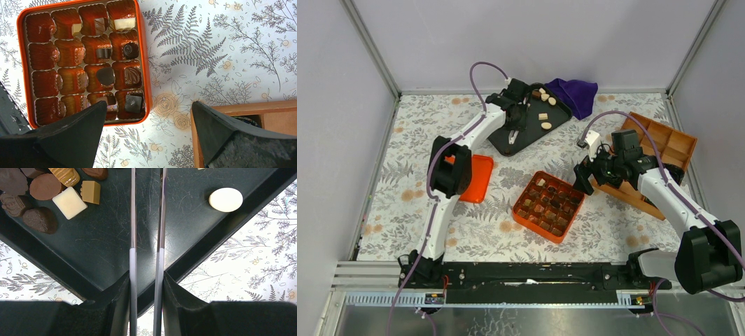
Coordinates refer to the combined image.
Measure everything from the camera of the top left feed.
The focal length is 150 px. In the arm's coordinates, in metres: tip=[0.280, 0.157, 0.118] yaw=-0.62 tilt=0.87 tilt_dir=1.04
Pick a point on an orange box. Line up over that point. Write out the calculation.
Orange box: at (145, 70)
Spot straight below the gripper: (156, 95)
Error right in the image: about -0.011 m
Error up in the image: about 0.040 m
Image right, in the arm's axes = (cos(yaw), sin(yaw)) = (cos(-0.62), sin(-0.62)) = (0.814, -0.581)
Image up, in the arm's axes = (-sin(yaw), cos(yaw)) = (0.581, 0.814)
Move = error right * image right + error up * image up = -0.011 * (0.814, -0.581) + 0.040 * (0.581, 0.814) = (0.014, 0.039) m
Goal = tip + move = (0.280, 0.157) + (0.014, 0.039) = (0.294, 0.196) m
Distance to move = sqrt(0.014^2 + 0.039^2) = 0.041 m
Lined up already (within 0.02 m)? 0.041 >= 0.02, so no
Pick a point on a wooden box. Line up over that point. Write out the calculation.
Wooden box: at (252, 106)
Spot straight below the gripper: (156, 95)
Error right in the image: about 0.146 m
Error up in the image: about -0.014 m
Image right, in the arm's axes = (cos(yaw), sin(yaw)) = (cos(-0.62), sin(-0.62)) = (0.814, -0.581)
Image up, in the arm's axes = (-sin(yaw), cos(yaw)) = (0.581, 0.814)
Move = error right * image right + error up * image up = 0.146 * (0.814, -0.581) + (-0.014) * (0.581, 0.814) = (0.111, -0.096) m
Goal = tip + move = (0.280, 0.157) + (0.111, -0.096) = (0.391, 0.061) m
Distance to move = sqrt(0.111^2 + (-0.096)^2) = 0.147 m
Lined up already (within 0.02 m)? 0.147 >= 0.02, so no
